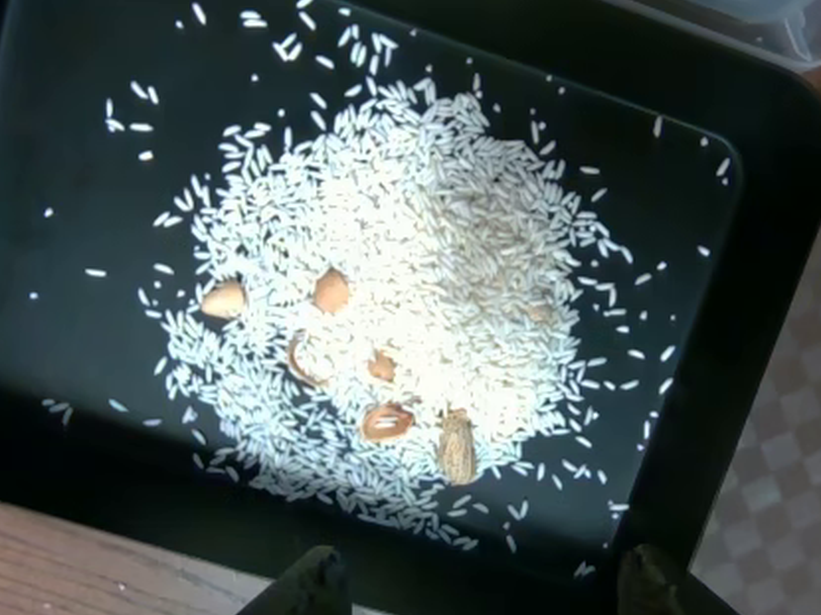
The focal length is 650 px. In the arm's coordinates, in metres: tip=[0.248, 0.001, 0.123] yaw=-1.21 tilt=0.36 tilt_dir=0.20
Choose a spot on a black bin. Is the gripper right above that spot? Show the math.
Black bin: pixel (22, 115)
Going straight down, the gripper lands at: (454, 414)
Offset right in the picture ≈ -0.141 m
Offset up in the picture ≈ 0.098 m
Picture right, in the arm's axes = (cos(yaw), sin(yaw)) = (cos(-1.21), sin(-1.21)) = (0.353, -0.936)
Picture up, in the arm's axes = (-sin(yaw), cos(yaw)) = (0.936, 0.353)
Move = offset right × picture right + offset up × picture up = -0.141 × (0.353, -0.936) + 0.098 × (0.936, 0.353) = (0.042, 0.167) m
Goal = tip + move = (0.248, 0.001) + (0.042, 0.167) = (0.290, 0.168) m
Distance to move = √(0.042² + 0.167²) = 0.172 m
Lined up (within 0.02 m)? 0.172 ≥ 0.02, so no
